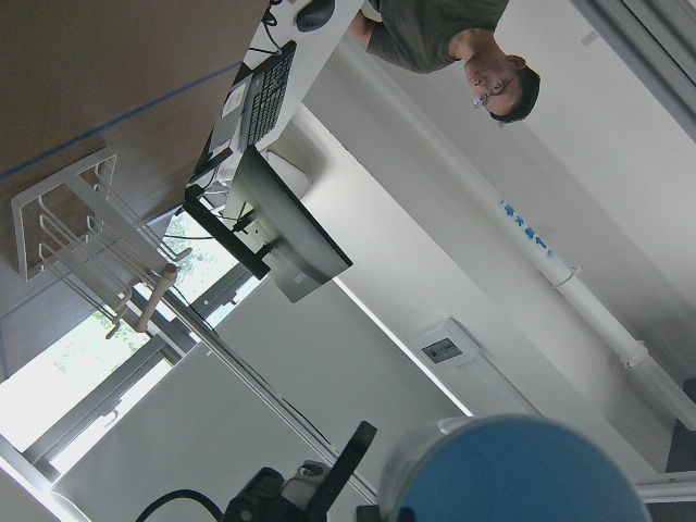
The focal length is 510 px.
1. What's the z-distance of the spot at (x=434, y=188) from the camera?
about 2.50 m
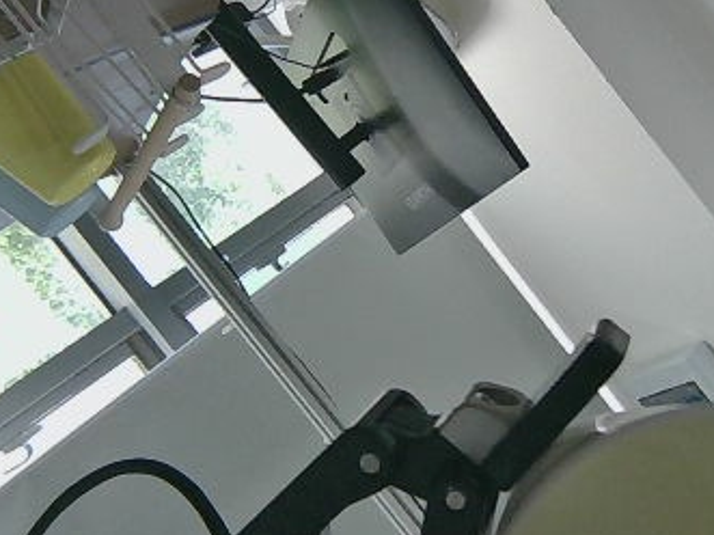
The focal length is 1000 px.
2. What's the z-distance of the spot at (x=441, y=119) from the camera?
about 1.09 m
